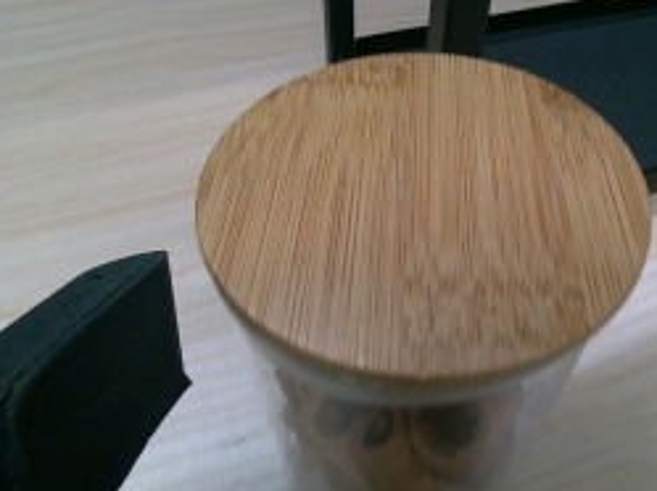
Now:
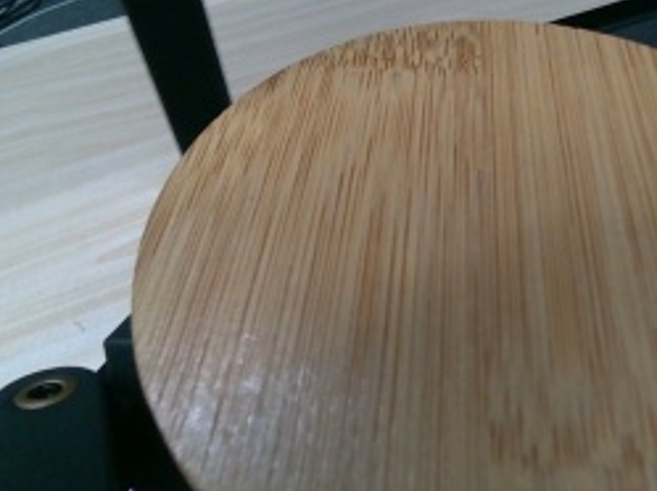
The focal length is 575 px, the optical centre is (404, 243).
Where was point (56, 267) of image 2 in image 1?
[191, 154]
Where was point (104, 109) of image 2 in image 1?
[223, 31]
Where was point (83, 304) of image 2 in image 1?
hidden
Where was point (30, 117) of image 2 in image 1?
[154, 31]
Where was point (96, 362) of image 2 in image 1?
hidden
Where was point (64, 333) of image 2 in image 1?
hidden
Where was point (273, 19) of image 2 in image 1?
out of view
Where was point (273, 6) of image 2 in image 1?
out of view
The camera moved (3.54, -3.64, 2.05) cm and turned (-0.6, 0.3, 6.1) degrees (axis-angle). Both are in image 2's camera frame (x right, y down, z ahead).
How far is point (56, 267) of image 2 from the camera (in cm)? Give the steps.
In image 1: (191, 154)
Lens distortion: small
Without the rotation = (191, 154) rotated by (0.6, -0.3, -6.1) degrees = (179, 171)
Shift in x = 179 - 56 = 123 px
Pixels from centre = 179 - 404 = -225 px
Depth = (focal length · move right - pixels from centre · move ahead) / shift = (575 · 3.54 - (-225) · 2.05) / 123 = (2035.5 - (-461.25)) / 123 = 2496.75 / 123 = 20.3 cm
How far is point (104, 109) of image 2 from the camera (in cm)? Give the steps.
In image 1: (223, 31)
Lens distortion: small
Without the rotation = (223, 31) rotated by (0.6, -0.3, -6.1) degrees = (197, 45)
Shift in x = 197 - 104 = 93 px
Pixels from centre = 197 - 404 = -207 px
Depth = (focal length · move right - pixels from centre · move ahead) / shift = (575 · 3.54 - (-207) · 2.05) / 93 = (2035.5 - (-424.35)) / 93 = 2459.85 / 93 = 26.4 cm
